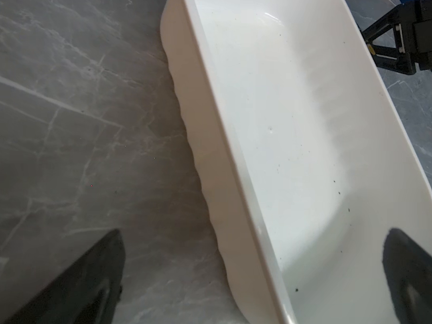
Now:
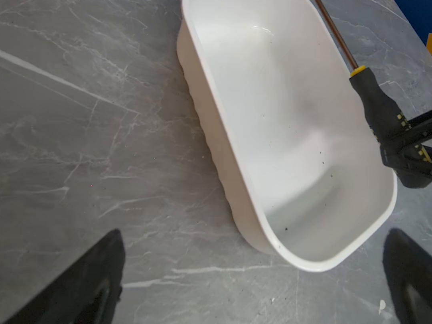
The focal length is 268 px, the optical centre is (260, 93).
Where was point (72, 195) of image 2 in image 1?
[15, 270]
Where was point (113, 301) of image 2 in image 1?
on the gripper
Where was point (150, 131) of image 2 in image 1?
[140, 154]
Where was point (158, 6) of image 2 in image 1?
out of view
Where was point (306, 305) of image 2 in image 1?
out of view
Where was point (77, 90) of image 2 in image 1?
[25, 93]
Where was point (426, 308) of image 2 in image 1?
on the gripper
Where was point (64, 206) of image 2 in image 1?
out of view
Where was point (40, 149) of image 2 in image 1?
out of view
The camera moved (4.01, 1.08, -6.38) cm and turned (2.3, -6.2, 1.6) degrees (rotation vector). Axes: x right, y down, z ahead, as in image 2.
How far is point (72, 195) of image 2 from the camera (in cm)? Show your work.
Same point in image 1: (15, 270)
Lens distortion: small, but non-square pixels can throw off triangulation
Estimated depth ≈ 18.1 cm
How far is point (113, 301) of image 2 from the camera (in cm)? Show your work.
Same point in image 1: it moves with the camera, so can't triangulate
Estimated depth ≈ 8.5 cm
